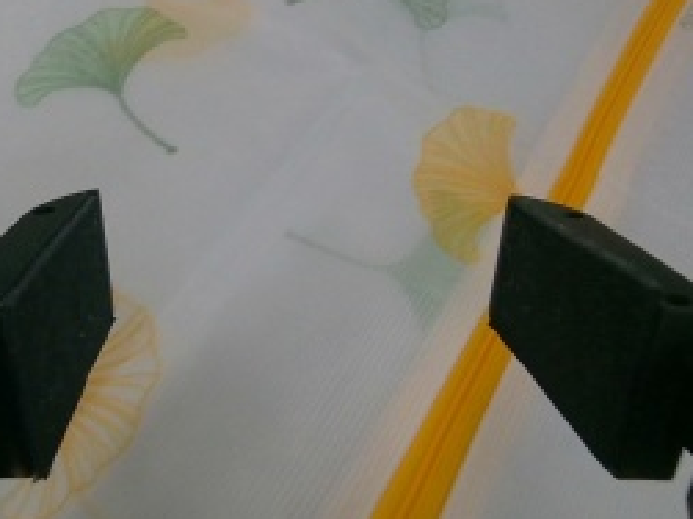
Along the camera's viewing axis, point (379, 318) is 15.5 cm out.
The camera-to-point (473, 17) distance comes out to 21.6 cm.
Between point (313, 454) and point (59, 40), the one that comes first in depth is point (313, 454).
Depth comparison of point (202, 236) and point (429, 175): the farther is point (429, 175).
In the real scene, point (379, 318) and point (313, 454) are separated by 3.8 cm, point to point.
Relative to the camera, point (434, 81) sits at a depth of 19.9 cm.
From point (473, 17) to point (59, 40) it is 14.1 cm.
